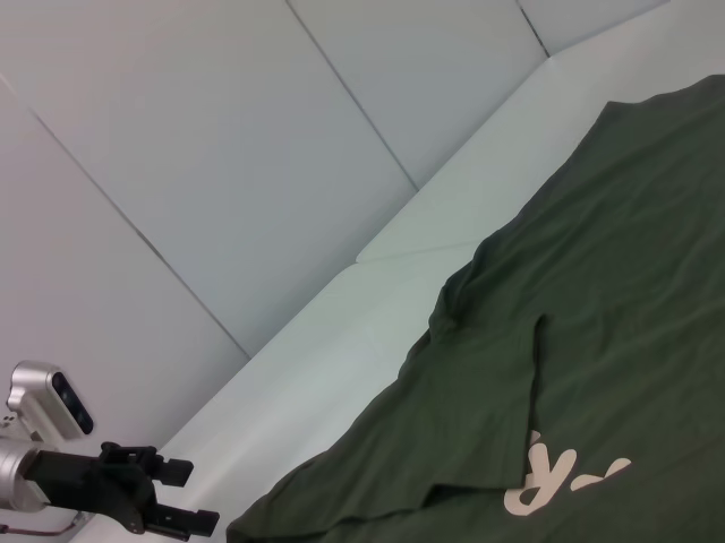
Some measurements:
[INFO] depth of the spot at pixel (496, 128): 1144 millimeters
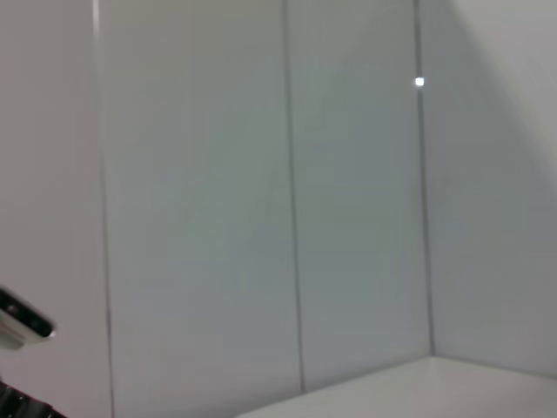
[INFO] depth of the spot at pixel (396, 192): 1302 millimeters
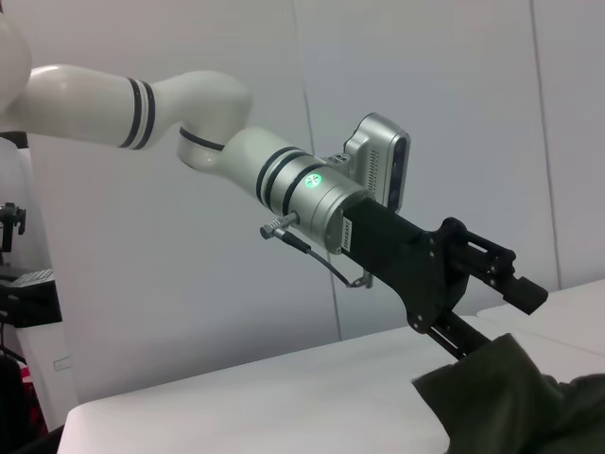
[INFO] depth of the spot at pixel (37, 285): 1628 millimeters
